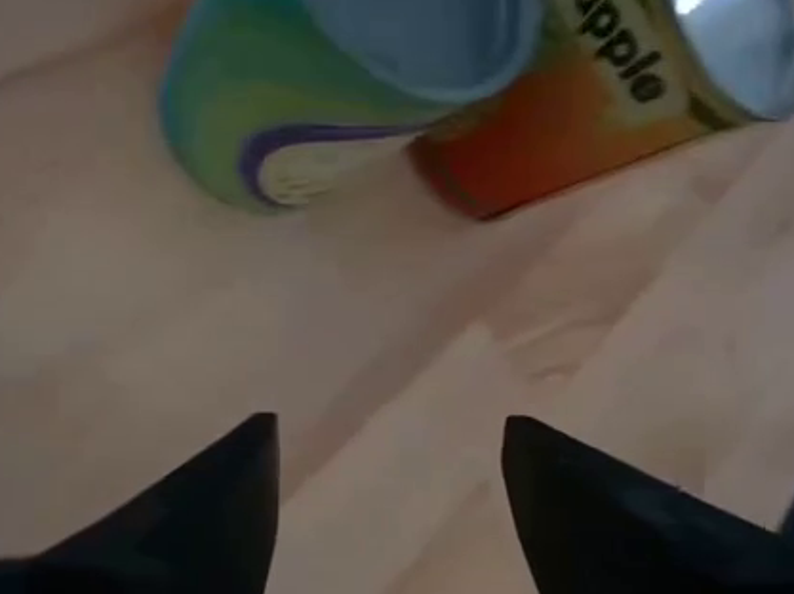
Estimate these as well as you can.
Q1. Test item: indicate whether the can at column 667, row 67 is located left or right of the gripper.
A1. Right

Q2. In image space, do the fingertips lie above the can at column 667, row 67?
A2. No

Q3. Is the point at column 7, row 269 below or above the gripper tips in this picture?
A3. Above

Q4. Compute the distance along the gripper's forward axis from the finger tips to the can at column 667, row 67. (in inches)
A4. Approximately 2.1 inches

